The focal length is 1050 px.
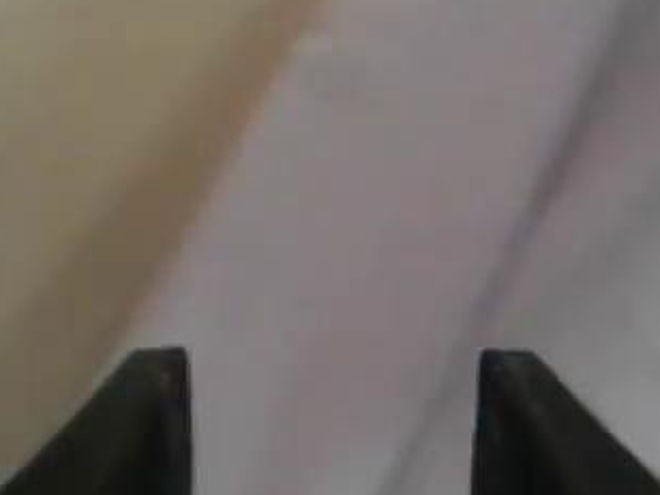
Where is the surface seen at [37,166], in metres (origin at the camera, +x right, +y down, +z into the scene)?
(-0.081, -0.023, 0.292)

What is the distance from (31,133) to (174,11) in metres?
0.052

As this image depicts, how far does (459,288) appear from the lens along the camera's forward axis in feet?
0.946

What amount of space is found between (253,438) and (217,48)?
107 mm

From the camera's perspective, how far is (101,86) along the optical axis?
0.289m

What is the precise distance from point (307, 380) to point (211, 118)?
0.251 feet

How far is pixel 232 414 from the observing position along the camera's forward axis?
295 mm

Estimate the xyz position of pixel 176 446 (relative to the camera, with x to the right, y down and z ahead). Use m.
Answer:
(-0.016, 0.020, 0.111)

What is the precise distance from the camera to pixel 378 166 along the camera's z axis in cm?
28.7

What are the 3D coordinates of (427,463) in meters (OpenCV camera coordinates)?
(0.026, 0.058, 0.293)

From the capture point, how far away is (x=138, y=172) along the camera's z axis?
0.291 meters

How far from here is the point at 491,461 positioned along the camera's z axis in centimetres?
11.1

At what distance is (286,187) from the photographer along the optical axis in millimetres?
289

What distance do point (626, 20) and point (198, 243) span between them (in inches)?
5.18

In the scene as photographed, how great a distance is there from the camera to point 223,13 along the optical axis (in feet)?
0.939

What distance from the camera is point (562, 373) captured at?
28.9cm

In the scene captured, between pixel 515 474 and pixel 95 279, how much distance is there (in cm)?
21.0
